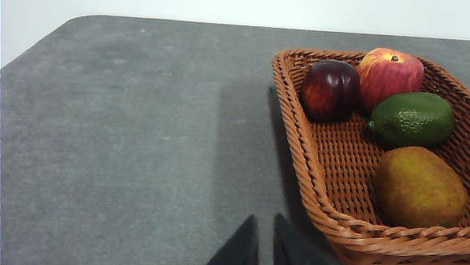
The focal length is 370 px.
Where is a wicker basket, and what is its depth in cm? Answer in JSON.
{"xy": [325, 209], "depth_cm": 20.7}
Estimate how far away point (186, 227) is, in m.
0.27
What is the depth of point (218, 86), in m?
0.47
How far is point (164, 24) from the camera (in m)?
0.66
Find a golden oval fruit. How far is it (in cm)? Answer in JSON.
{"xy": [419, 187], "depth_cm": 25.2}
